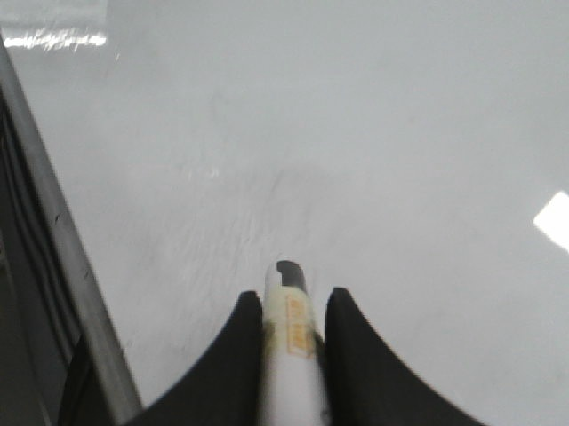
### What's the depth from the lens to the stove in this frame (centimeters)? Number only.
Not in frame.

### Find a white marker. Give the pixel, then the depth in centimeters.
column 292, row 354, 9.6 cm

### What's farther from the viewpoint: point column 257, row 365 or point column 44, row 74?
point column 44, row 74

